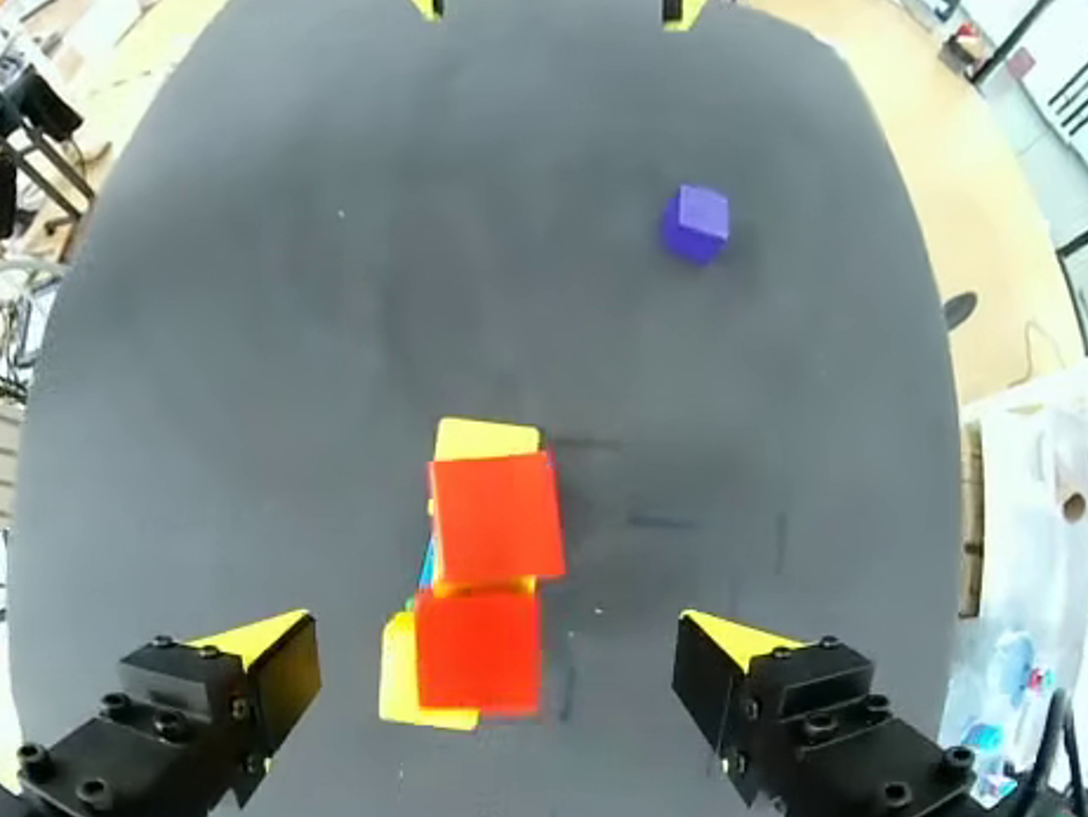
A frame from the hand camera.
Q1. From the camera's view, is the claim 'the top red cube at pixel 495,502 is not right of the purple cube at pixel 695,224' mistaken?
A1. no

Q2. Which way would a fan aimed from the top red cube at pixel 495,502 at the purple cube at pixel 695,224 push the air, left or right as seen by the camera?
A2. right

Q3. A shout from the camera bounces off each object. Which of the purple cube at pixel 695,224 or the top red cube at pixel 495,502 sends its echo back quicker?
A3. the top red cube

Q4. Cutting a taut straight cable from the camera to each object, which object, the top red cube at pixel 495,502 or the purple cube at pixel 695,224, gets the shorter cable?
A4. the top red cube

